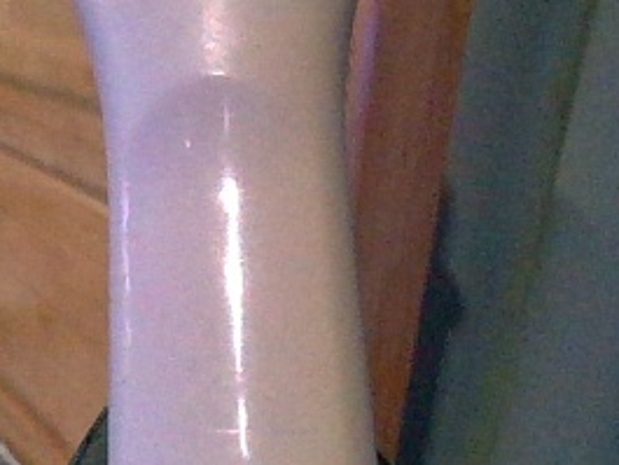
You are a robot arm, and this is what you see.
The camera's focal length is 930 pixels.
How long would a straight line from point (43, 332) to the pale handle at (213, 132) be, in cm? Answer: 68.8 cm
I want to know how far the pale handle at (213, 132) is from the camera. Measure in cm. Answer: 8.6 cm
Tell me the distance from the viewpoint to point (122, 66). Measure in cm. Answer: 9.2 cm
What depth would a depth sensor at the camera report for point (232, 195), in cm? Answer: 8.4 cm
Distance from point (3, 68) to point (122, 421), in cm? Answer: 72.2 cm
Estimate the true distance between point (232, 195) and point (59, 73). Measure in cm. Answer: 63.6 cm
